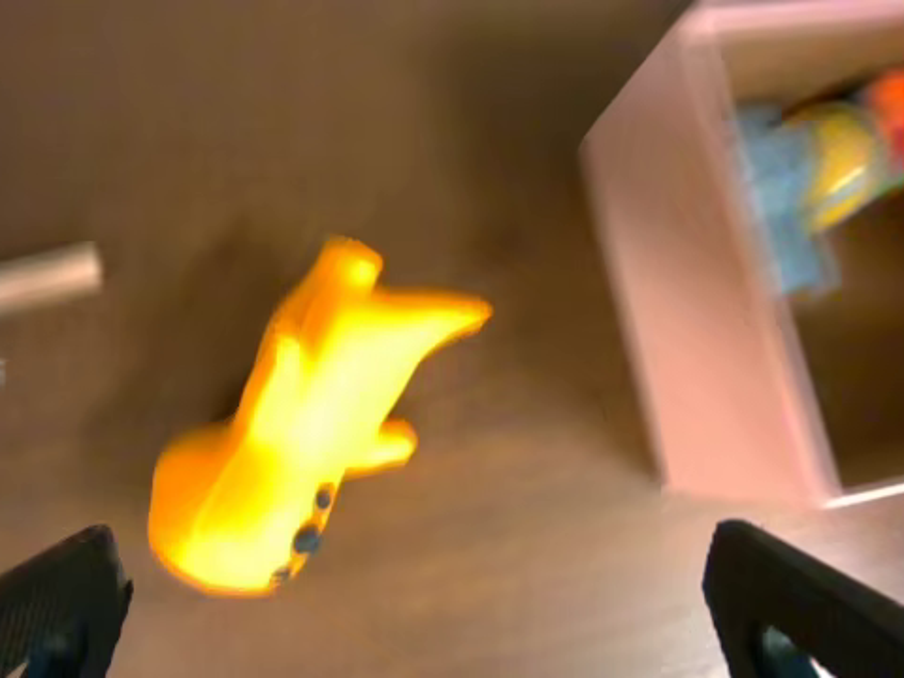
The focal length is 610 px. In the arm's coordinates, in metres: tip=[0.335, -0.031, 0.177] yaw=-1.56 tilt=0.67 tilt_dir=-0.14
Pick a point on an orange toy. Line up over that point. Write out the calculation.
Orange toy: at (251, 473)
Where the gripper would land: (371, 497)
Gap right in the image ≈ -0.044 m
Gap up in the image ≈ 0.011 m
Image right, in the arm's axes = (cos(yaw), sin(yaw)) = (cos(-1.56), sin(-1.56)) = (0.011, -1.000)
Image up, in the arm's axes = (-sin(yaw), cos(yaw)) = (1.000, 0.011)
Move = gap right × image right + gap up × image up = -0.044 × (0.011, -1.000) + 0.011 × (1.000, 0.011) = (0.011, 0.044) m
Goal = tip + move = (0.335, -0.031) + (0.011, 0.044) = (0.346, 0.013) m
Length of the move = √(0.011² + 0.044²) = 0.045 m
Already lined up (within 0.02 m)? 0.045 ≥ 0.02, so no
